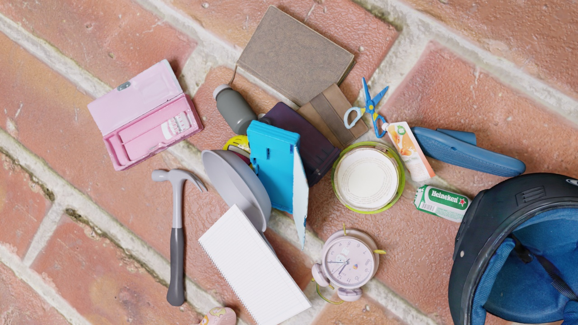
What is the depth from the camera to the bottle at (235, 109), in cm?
87.4
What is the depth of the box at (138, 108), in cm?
94.0
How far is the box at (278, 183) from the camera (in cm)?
77.0
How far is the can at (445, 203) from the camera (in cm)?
78.9
